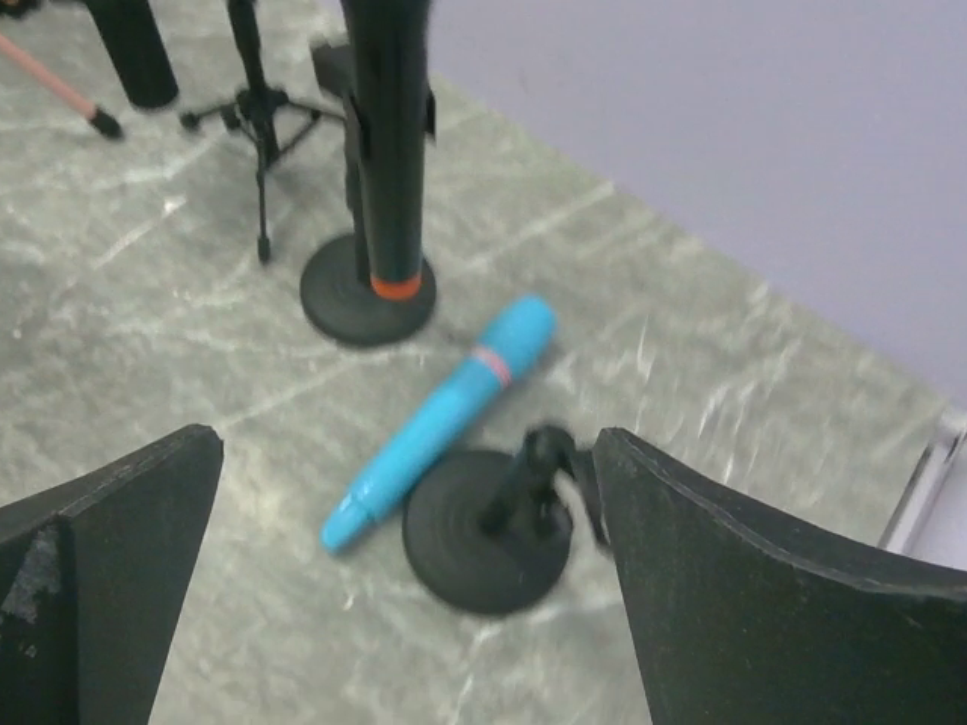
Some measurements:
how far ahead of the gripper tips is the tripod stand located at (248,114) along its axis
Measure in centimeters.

39.9 centimeters along the approach axis.

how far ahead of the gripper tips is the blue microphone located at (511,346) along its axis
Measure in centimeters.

23.4 centimeters along the approach axis.

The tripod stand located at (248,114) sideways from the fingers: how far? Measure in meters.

0.137 meters to the left or so.

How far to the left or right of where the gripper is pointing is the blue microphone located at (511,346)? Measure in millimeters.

66 millimeters to the right, approximately.

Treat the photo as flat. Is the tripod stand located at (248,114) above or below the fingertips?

The tripod stand located at (248,114) appears above the fingertips in the photo.

